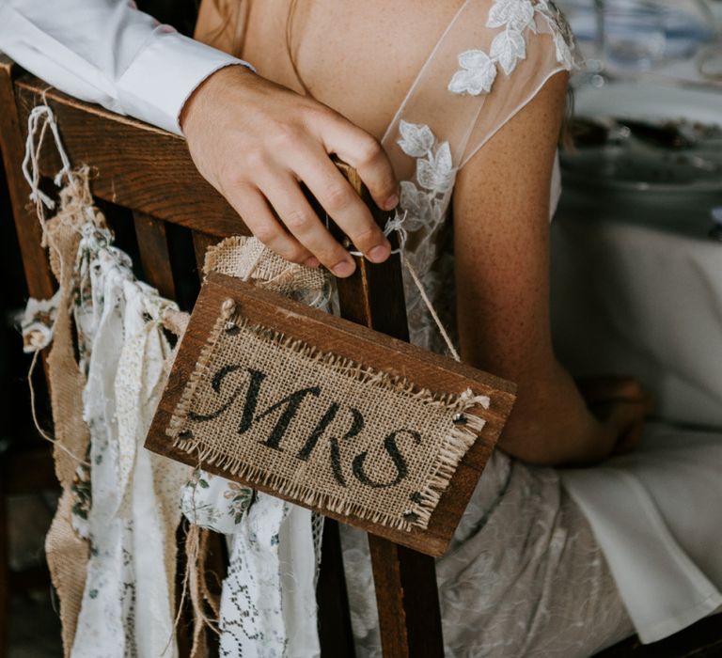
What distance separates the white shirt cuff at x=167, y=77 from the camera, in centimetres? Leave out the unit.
95.5

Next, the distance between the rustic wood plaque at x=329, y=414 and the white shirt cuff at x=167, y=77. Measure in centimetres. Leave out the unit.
27.6

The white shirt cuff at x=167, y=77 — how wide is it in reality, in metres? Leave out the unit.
0.080

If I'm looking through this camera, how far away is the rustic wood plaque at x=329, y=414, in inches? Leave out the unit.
35.6

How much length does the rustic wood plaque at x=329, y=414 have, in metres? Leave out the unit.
0.225

